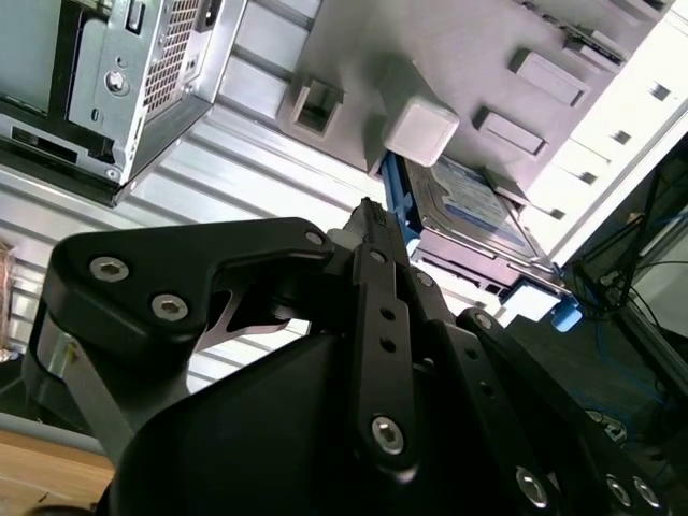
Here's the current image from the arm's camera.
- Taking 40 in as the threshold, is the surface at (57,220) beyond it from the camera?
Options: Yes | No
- No
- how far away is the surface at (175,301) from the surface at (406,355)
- 2 in
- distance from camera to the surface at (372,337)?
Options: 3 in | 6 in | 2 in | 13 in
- 3 in
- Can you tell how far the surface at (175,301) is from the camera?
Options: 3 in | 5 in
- 3 in
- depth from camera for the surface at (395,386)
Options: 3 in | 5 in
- 3 in
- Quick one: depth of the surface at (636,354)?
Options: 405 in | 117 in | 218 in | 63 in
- 63 in
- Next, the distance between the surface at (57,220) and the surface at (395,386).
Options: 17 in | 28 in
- 17 in
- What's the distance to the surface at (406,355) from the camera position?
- 3 in
